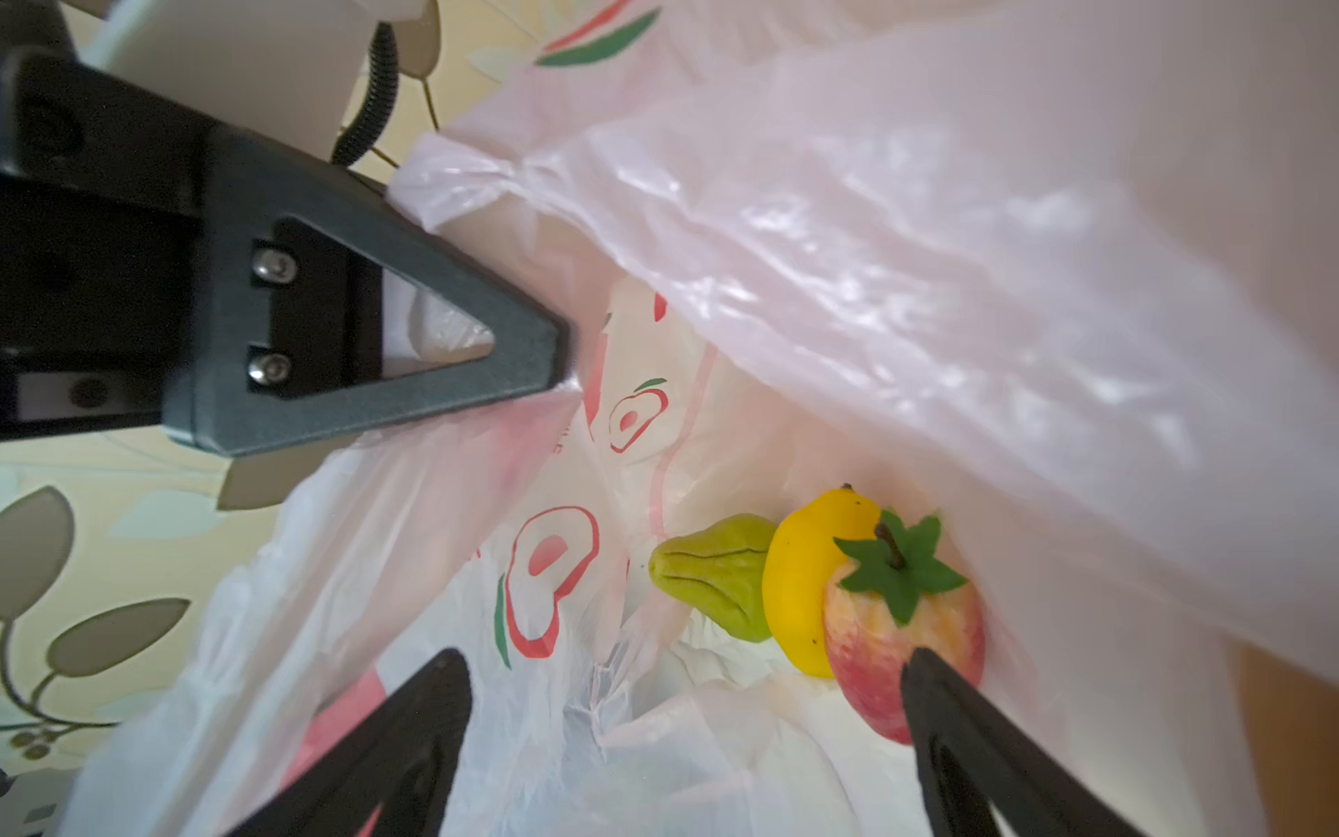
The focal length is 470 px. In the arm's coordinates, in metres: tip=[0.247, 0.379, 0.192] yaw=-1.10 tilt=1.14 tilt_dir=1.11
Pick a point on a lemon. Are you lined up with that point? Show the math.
Lemon: pixel (802, 600)
Spot straight below the gripper: (903, 644)
Error right in the image ≈ -0.037 m
Error up in the image ≈ 0.012 m
Image right, in the arm's axes = (cos(yaw), sin(yaw)) = (cos(-1.10), sin(-1.10)) = (0.454, -0.891)
Image up, in the arm's axes = (-sin(yaw), cos(yaw)) = (0.891, 0.454)
Move = error right * image right + error up * image up = -0.037 * (0.454, -0.891) + 0.012 * (0.891, 0.454) = (-0.006, 0.038) m
New position = tip + move = (0.247, 0.379) + (-0.006, 0.038) = (0.241, 0.417) m
Distance to move = sqrt((-0.006)^2 + 0.038^2) = 0.038 m
Lined up (within 0.02 m)? 0.038 >= 0.02, so no
